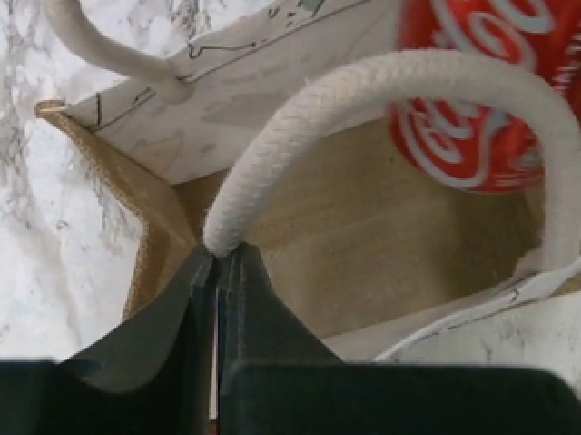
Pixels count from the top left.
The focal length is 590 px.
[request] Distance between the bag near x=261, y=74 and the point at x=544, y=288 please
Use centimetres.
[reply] 13.9 cm.
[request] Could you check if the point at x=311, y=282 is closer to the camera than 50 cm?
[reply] Yes.
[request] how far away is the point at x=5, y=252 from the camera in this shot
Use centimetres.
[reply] 38.6 cm.
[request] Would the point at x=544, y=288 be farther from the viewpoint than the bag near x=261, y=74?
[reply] No.
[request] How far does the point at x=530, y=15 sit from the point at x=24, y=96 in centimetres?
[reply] 37.3 cm.
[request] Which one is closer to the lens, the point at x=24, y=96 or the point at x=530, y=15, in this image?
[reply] The point at x=530, y=15.
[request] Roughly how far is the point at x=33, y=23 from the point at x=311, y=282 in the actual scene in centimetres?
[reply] 28.5 cm.
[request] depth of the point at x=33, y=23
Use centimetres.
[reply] 42.2 cm.
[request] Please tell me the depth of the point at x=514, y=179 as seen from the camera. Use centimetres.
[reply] 18.9 cm.
